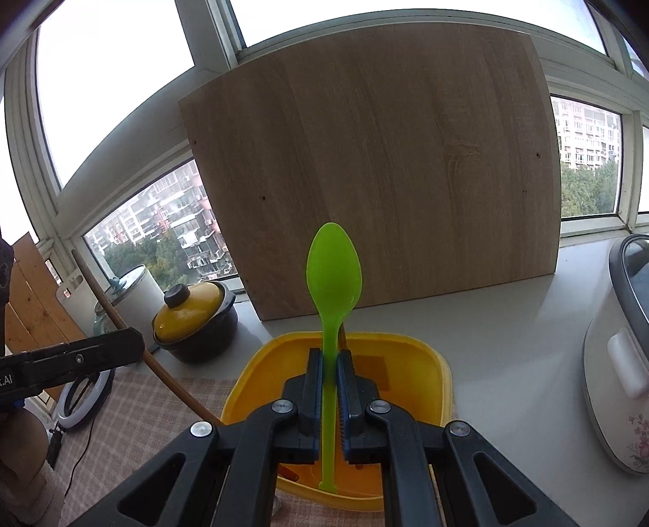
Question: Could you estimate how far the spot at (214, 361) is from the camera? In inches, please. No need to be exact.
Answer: 16 in.

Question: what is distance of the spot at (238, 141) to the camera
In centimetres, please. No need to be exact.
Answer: 32 cm.

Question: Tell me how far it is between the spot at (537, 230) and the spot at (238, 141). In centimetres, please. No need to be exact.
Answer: 47 cm.

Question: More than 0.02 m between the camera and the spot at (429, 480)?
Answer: Yes.

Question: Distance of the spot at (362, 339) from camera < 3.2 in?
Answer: No.

